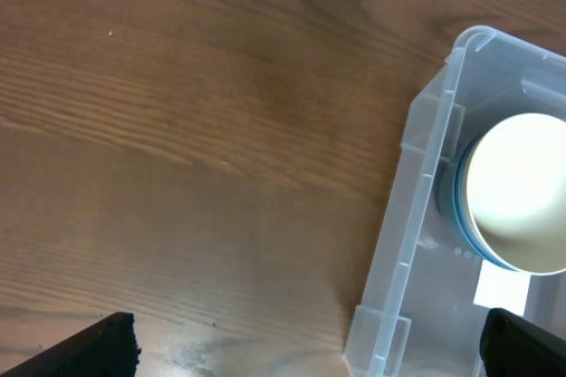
Fingers up or down in cam image for the container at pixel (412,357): down
the container horizontal side vs hand: right
fingers to the container forward along the gripper's axis: 0.247 metres
